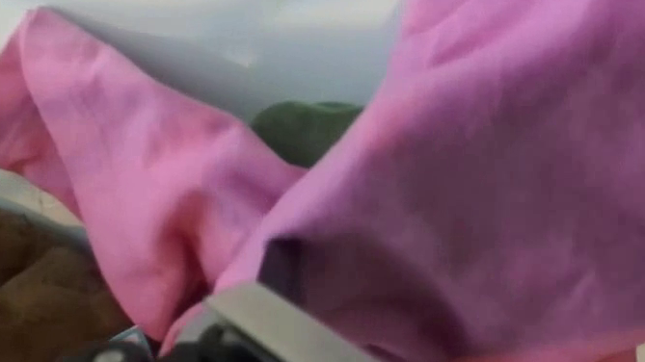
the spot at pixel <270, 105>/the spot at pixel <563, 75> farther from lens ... spot at pixel <270, 105>
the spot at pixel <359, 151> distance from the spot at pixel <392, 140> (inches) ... 0.3
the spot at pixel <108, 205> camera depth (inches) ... 7.8
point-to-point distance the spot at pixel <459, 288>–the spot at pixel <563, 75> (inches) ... 2.1
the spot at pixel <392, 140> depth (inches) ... 5.6
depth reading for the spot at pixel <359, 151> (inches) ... 5.7
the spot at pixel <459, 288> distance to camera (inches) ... 6.3
